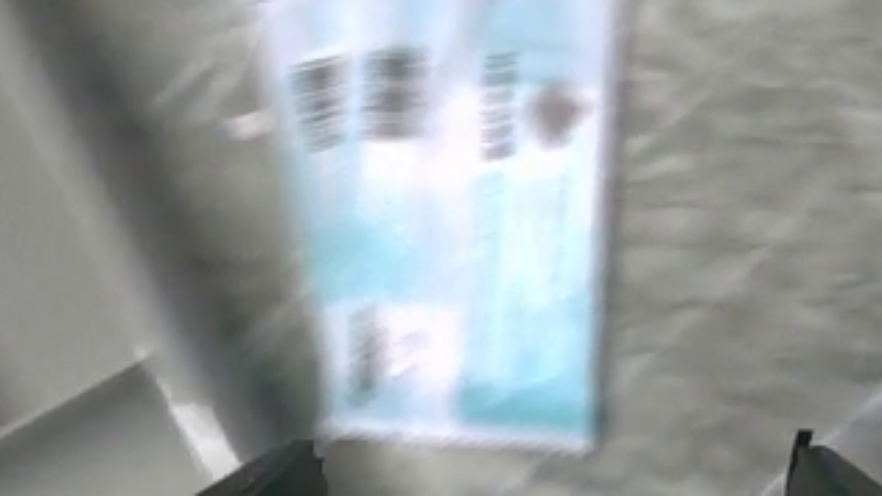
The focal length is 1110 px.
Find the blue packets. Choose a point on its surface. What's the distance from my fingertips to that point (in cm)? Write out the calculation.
Where the fingertips would meet: pixel (552, 470), depth: about 14.9 cm
Blue packets: pixel (471, 200), depth: about 23.6 cm
Ahead = object depth - fingertip depth = 23.6 - 14.9 = 8.7 cm
Right of the fingertips: about -2.0 cm
Down from the fingertips: about -4.7 cm
Straight-line distance = sqrt(ahead^2 + right^2 + down^2) = sqrt(8.7^2 + (-2.0)^2 + (-4.7)^2) = 10.1 cm
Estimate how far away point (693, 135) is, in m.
0.234
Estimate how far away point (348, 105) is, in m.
0.239
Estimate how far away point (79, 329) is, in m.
0.256
